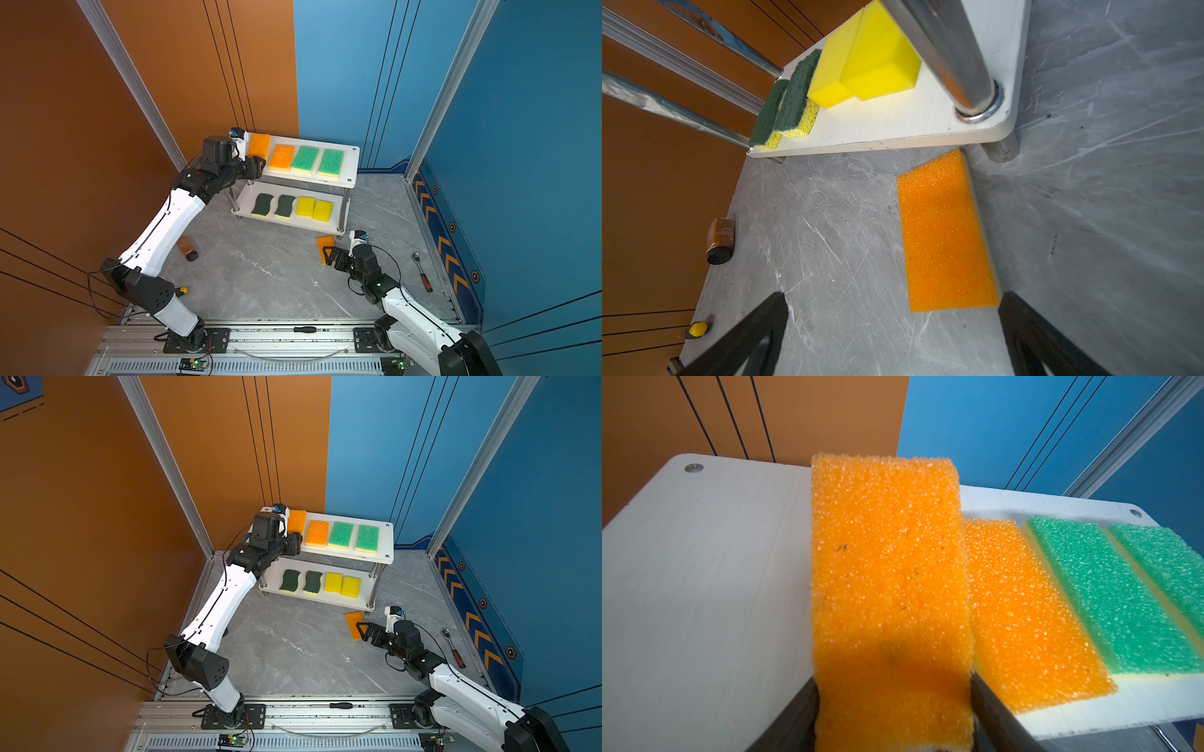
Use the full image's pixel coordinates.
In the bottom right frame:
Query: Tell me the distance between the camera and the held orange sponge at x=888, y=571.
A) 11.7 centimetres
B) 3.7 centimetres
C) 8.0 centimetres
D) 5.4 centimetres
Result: C
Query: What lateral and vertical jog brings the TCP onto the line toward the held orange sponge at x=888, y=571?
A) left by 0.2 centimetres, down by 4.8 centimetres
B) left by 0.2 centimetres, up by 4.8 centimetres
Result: B
